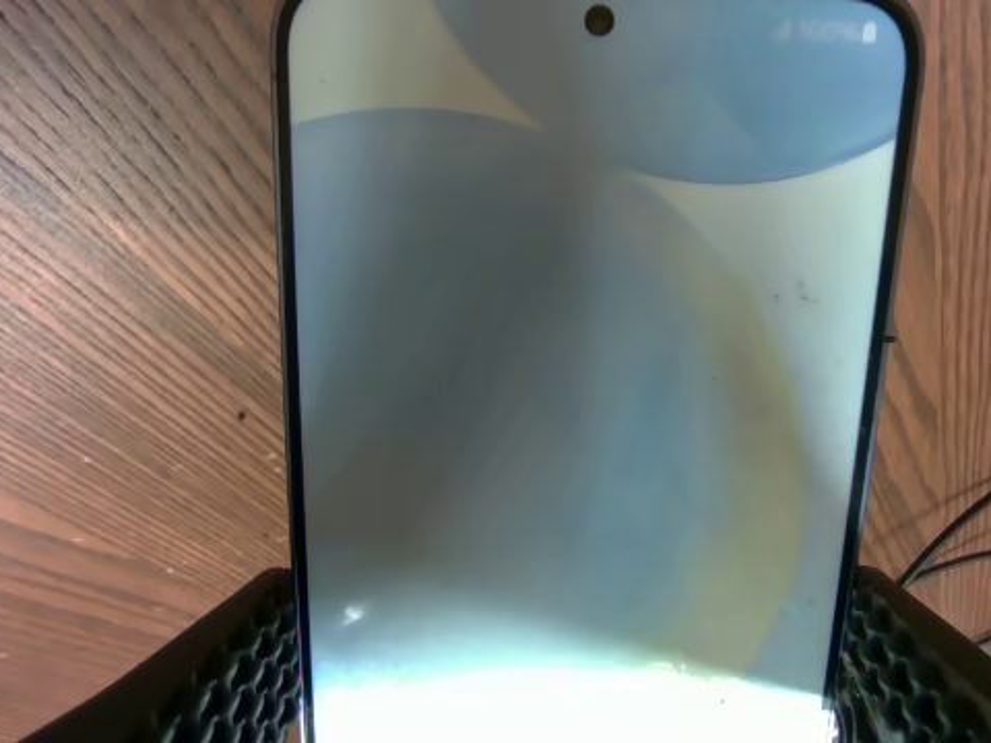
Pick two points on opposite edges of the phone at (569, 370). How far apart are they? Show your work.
Physical size ≈ 7.2 cm
Edge pixels: (283, 370), (880, 370)
Apparent size = 880 - 283 = 597 px
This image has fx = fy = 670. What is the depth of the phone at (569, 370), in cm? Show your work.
Depth = focal length × physical size / apparent size = 670 × 7.2 / 597 = 8.1 cm
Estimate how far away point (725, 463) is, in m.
0.083
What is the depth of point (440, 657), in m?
0.090
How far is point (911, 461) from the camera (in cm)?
29.3
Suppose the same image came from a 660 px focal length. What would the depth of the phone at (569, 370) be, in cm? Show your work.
Depth = focal length × physical size / apparent size = 660 × 7.2 / 597 = 8.0 cm
